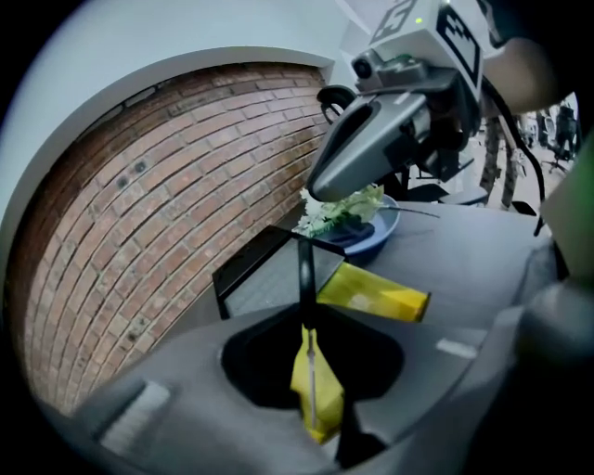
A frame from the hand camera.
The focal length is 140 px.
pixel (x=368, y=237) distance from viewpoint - 28.9 cm
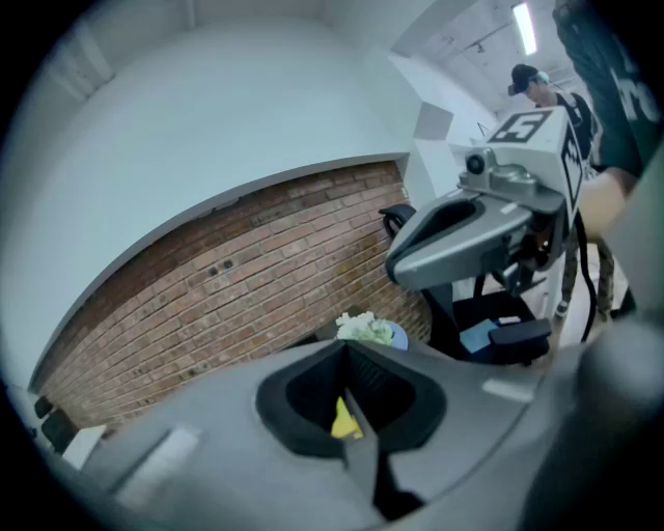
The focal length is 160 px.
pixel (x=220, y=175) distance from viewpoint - 43.3 cm
